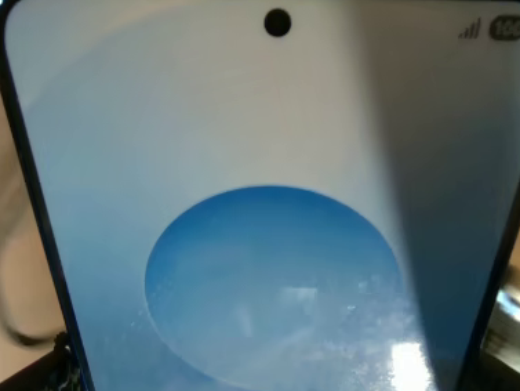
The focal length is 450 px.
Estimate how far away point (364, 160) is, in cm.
6.6
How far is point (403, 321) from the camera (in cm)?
7.9
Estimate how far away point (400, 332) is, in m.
0.080
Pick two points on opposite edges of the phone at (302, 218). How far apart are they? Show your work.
Actual span ≈ 7.7 cm
Edges: (36, 213), (517, 223)
Span in the image = √((517 − 36)² + (223 − 213)²) = 481 px
